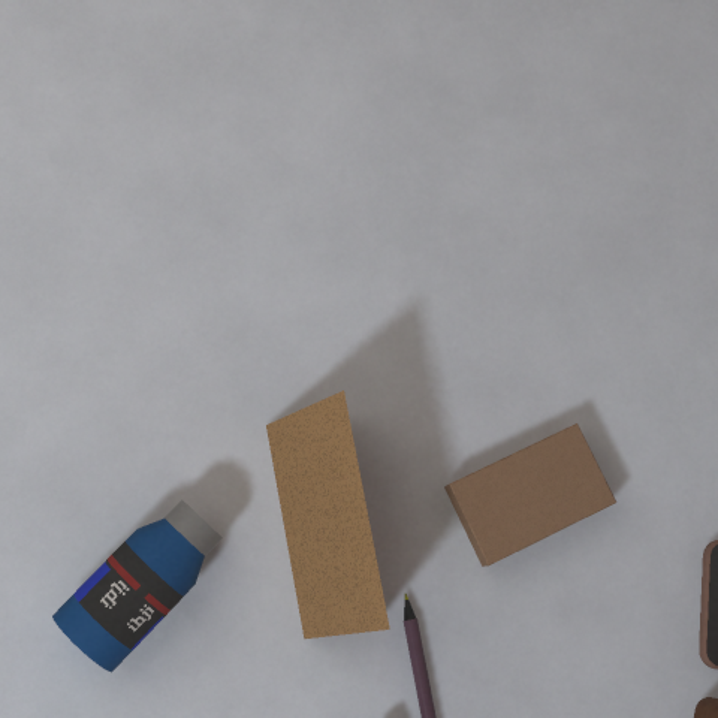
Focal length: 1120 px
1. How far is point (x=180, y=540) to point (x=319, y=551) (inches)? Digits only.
3
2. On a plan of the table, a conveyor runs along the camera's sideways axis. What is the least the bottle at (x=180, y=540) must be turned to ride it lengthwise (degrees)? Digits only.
47
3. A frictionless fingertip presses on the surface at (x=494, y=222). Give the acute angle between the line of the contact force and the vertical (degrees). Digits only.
0
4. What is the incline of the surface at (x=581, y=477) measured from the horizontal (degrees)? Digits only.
0
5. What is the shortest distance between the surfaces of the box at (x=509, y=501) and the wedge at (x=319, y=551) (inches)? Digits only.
2
